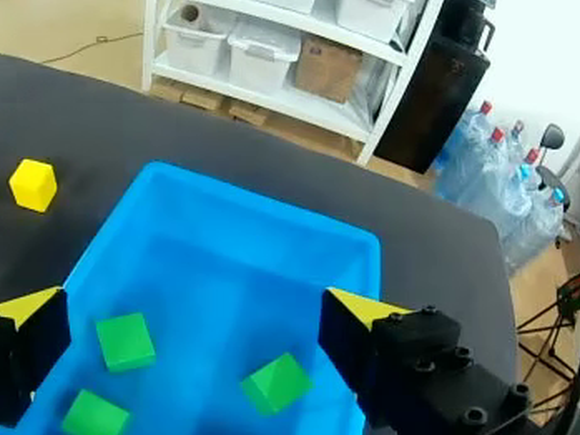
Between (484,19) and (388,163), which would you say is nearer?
(484,19)

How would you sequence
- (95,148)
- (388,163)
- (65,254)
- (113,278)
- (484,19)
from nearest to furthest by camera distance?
(113,278) < (65,254) < (95,148) < (484,19) < (388,163)

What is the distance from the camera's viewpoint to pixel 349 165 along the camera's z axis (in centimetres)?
40.7

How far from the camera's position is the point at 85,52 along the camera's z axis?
1544 millimetres

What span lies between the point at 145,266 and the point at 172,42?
4.557 feet

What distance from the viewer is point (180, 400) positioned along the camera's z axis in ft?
0.653

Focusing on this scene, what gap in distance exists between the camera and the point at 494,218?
117.9 cm

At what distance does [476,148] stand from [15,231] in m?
1.539

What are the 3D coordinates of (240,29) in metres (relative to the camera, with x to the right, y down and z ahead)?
(-0.184, -0.798, 1.332)

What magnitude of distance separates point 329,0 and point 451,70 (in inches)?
23.33

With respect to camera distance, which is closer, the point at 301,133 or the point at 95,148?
the point at 95,148

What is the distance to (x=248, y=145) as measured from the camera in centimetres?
37.4

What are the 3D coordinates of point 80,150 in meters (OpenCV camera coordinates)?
(-0.204, -0.064, 0.297)

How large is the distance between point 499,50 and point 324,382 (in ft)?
6.046

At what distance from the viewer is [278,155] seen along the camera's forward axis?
0.378 metres

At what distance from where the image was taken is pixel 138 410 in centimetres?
18.5

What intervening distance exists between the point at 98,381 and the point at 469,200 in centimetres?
145.3

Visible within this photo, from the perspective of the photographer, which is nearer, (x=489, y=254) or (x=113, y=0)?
(x=489, y=254)

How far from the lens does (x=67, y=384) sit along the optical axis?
0.570 feet

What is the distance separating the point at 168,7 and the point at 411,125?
120.3 centimetres

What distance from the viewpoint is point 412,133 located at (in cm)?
153.1

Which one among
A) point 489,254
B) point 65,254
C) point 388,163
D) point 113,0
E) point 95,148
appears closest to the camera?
point 65,254

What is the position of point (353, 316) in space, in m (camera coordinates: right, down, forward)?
(0.019, 0.028, 0.098)
